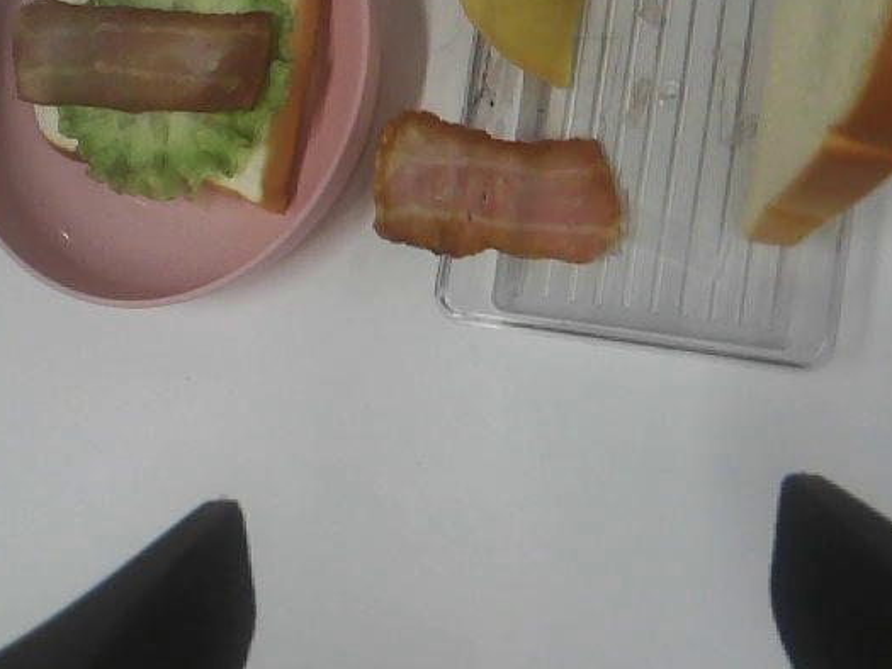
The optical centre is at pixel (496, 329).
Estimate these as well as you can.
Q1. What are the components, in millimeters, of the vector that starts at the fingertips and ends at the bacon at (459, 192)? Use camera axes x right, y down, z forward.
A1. (-13, -77, 164)

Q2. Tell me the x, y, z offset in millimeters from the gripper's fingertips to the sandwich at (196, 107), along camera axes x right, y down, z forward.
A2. (-123, -121, 229)

